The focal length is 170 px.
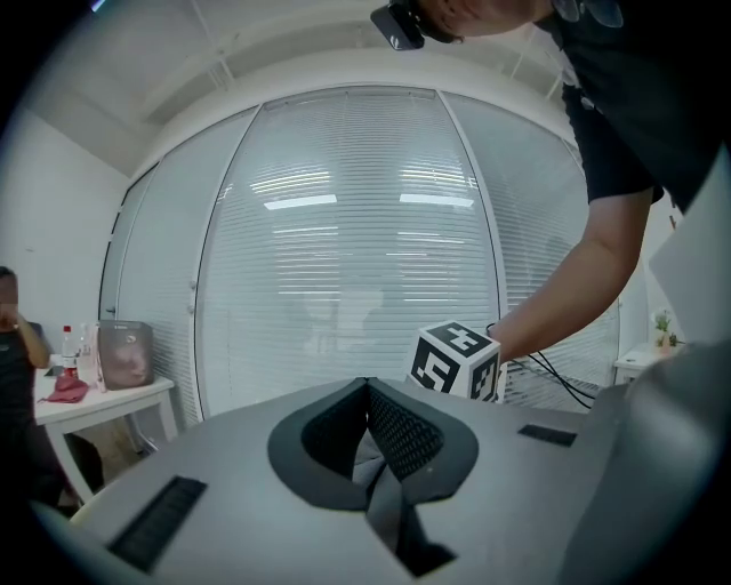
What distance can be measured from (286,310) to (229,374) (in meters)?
0.344

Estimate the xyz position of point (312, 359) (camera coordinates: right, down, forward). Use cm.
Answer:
(-16.4, 19.9, 49.7)

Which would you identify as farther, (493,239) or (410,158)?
(410,158)

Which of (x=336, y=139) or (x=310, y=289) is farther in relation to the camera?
(x=336, y=139)

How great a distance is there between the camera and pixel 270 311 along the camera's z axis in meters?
0.518

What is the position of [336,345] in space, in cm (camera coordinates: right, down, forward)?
(-8.8, 15.3, 49.9)

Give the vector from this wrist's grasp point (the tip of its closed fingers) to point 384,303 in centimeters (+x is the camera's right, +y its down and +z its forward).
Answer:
(4.7, -2.7, 39.7)

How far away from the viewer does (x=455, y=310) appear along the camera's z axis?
0.495 metres

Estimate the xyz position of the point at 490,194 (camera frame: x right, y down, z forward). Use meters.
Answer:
(0.481, -0.386, 0.524)

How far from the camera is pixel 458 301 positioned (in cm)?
49.7

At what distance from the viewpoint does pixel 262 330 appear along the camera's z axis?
1.679 feet

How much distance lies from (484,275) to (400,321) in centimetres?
32.2

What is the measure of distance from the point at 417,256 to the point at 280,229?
0.477 metres

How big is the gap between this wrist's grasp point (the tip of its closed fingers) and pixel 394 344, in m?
0.401

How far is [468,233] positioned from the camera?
518 millimetres

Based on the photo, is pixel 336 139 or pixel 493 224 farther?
pixel 336 139

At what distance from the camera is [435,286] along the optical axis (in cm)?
50.5

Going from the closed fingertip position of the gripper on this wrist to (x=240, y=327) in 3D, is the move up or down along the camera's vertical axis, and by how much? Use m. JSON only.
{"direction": "down", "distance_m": 0.061}

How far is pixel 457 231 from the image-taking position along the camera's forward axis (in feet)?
1.707

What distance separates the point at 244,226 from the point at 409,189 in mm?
630

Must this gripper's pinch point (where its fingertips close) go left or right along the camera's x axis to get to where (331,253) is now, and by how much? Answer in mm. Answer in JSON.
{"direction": "left", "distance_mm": 116}

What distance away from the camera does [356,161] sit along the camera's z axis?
0.569 meters

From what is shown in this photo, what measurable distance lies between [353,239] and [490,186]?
590 millimetres

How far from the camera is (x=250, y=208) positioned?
1.863 feet

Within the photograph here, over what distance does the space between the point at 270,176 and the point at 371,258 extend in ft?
1.872
